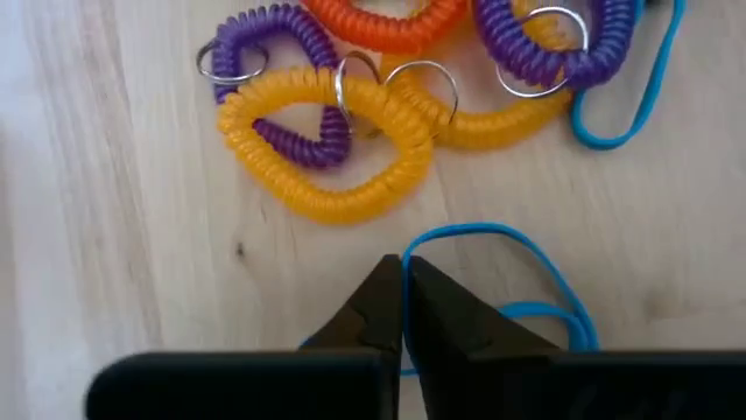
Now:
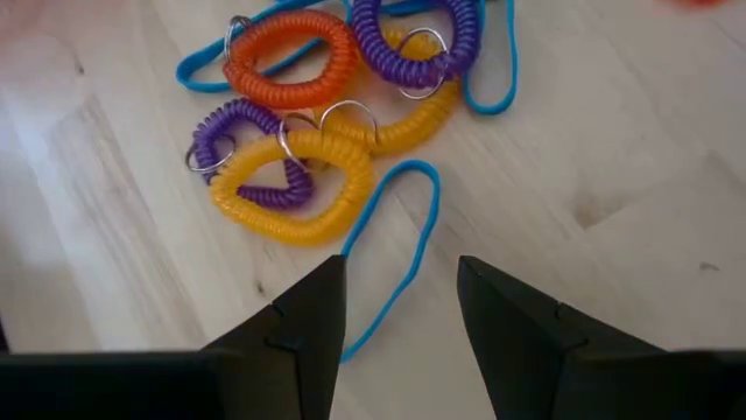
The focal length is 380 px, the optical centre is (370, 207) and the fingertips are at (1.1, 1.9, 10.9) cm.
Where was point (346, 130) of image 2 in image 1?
[418, 98]
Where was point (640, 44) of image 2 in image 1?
out of view
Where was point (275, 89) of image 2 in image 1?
[349, 12]
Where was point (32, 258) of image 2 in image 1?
out of view
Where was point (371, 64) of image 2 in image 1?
[482, 30]
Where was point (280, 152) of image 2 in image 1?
[327, 95]
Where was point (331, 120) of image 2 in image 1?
[402, 79]
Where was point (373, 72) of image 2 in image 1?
[480, 41]
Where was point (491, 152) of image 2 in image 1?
[574, 190]
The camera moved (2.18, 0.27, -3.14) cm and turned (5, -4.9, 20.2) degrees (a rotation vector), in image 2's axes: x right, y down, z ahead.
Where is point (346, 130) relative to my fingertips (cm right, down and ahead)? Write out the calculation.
In image 1: (418, 98)
Lens distortion: small
With the camera's turn undone = (418, 98) rotated by (-5, 4.9, -20.2) degrees = (415, 116)
Shift in x = 415 - 346 = 69 px
Pixels from centre = 415 - 370 = 45 px
Depth = (focal length * move right - pixels from centre * move ahead) / shift = (380 * 2.18 - 45 * (-3.14)) / 69 = (828.4 - (-141.3)) / 69 = 969.7 / 69 = 14.1 cm
Right of the camera = (x - centre x) * depth / focal length = (346 - 370) * 14.1 / 380 = -0.9 cm
Down from the camera = (y - centre y) * depth / focal length = (130 - 207) * 14.1 / 380 = -2.9 cm
From the fingertips = (right, down, depth) - fingertips = (-0.9, -2.9, 14.1) - (1.1, 1.9, 10.9) = (-2.0, -4.8, 3.2) cm
Would closing now pinch that exact spot? no
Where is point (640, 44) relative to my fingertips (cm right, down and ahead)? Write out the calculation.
In image 1: out of view, so can't triangulate
Estimated depth: about 13.1 cm
Right of the camera = (x - centre x) * depth / focal length = (640 - 370) * 13.1 / 380 = 9.3 cm
Down from the camera = (y - centre y) * depth / focal length = (44 - 207) * 13.1 / 380 = -5.6 cm
From the fingertips = (right, down, depth) - fingertips = (9.3, -5.6, 13.1) - (1.1, 1.9, 10.9) = (8.2, -7.5, 2.2) cm
Would closing now pinch that exact spot? no
